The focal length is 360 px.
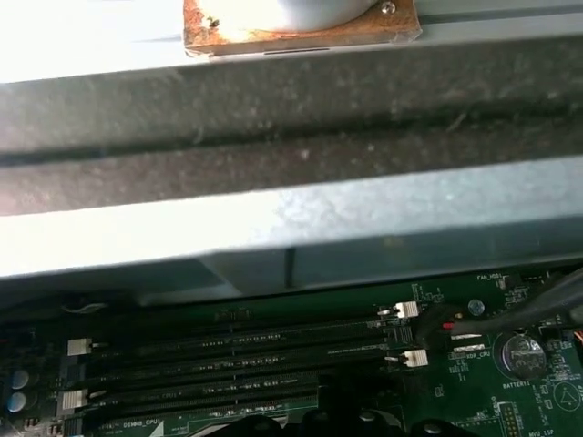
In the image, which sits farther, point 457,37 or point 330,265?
point 457,37

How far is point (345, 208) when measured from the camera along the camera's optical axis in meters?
0.03

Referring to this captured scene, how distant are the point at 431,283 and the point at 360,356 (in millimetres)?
51

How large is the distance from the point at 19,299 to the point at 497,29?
319mm

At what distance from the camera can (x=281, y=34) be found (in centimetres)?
23.6

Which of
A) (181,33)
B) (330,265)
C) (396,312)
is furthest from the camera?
(181,33)

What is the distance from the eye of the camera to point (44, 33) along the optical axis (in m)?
0.25

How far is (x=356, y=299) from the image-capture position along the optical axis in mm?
175

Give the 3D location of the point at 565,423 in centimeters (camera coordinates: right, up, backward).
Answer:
(12.4, -9.1, -16.2)

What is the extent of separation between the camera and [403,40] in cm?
24.6

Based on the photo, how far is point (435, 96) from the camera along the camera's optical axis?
0.109 ft

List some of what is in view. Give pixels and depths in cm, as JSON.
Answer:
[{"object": "case wall", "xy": [291, 228], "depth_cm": 3.2}]

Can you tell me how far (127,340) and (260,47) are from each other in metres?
0.19

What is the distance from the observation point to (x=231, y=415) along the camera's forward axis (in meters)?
0.16

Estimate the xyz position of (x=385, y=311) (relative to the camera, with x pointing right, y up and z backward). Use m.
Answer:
(0.044, -0.041, -0.168)

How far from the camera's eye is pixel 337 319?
17.1cm

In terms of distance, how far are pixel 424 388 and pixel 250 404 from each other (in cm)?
8.0
